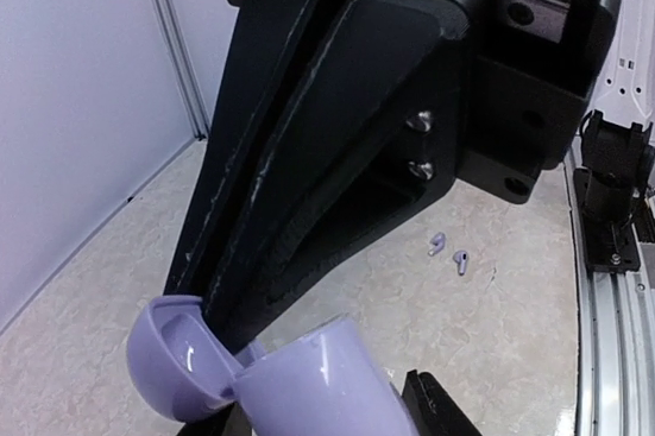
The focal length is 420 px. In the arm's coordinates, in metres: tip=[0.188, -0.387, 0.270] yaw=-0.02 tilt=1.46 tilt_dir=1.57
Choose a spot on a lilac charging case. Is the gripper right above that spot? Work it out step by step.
Lilac charging case: at (319, 399)
Spot straight below the gripper: below the image
Offset right in the image ≈ 0.003 m
Offset up in the image ≈ -0.016 m, ignoring height (the point only appears above the landing spot because of the viewpoint)
Image right, in the arm's axes = (cos(yaw), sin(yaw)) = (cos(-0.02), sin(-0.02)) = (1.000, -0.020)
Image up, in the arm's axes = (-sin(yaw), cos(yaw)) = (0.020, 1.000)
Move = offset right × image right + offset up × image up = 0.003 × (1.000, -0.020) + (-0.016) × (0.020, 1.000) = (0.003, -0.016) m
Target = tip + move = (0.188, -0.387) + (0.003, -0.016) = (0.191, -0.403) m
Length of the move = √(0.003² + (-0.016)²) = 0.016 m
Lined up (within 0.02 m)? 0.016 < 0.02, so yes
